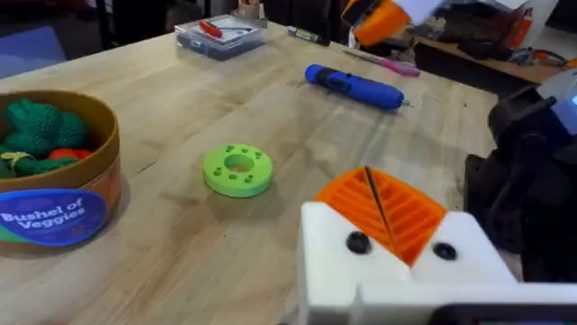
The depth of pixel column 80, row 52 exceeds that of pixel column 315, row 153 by 77 inches.
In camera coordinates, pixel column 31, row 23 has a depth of 107 inches.
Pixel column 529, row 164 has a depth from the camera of 14 inches.
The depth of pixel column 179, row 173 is 16 inches.
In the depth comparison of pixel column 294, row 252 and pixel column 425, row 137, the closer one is pixel column 294, row 252.
